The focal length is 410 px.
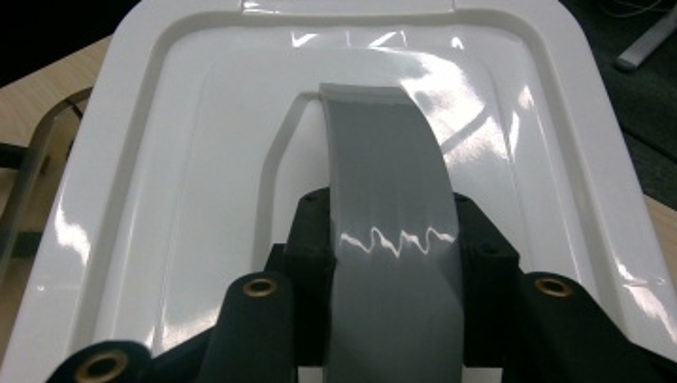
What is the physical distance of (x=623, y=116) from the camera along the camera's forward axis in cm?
128.4

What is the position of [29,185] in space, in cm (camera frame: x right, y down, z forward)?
(-22.0, -0.4, 29.4)

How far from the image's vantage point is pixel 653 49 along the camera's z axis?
4.644ft

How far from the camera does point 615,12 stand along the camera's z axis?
5.207 ft

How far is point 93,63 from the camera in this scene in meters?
0.478

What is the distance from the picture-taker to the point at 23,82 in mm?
462

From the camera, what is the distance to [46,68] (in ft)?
1.558

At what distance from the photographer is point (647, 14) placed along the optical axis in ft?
5.177

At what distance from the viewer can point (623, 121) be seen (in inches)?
50.02

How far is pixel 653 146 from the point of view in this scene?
1204 mm

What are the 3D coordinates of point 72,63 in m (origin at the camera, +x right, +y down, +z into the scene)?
(-0.309, -0.149, 0.480)
